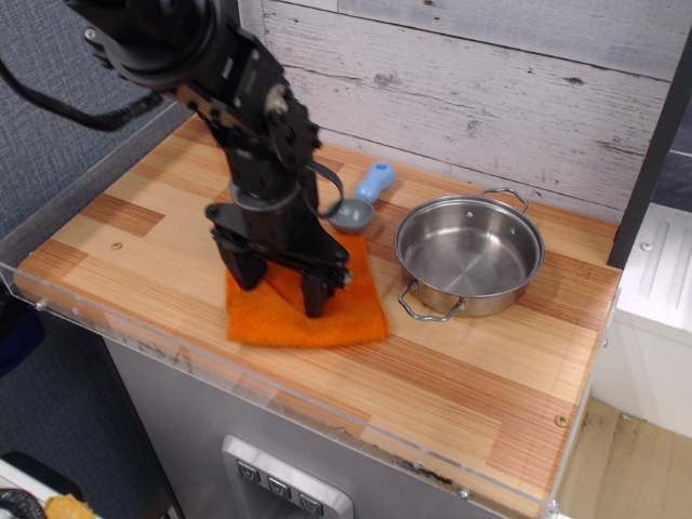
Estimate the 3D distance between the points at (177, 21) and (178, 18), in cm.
0.1
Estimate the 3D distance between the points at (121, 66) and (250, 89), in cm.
6.1
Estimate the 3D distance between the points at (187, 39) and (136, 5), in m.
0.026
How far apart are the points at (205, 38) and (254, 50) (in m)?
0.047
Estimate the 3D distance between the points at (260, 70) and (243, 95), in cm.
1.4
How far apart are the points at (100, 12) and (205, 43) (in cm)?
3.6
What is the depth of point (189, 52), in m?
0.236
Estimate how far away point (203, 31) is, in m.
0.236
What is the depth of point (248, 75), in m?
0.283
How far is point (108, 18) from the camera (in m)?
0.221
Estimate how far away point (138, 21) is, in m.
0.217
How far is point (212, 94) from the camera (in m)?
0.276
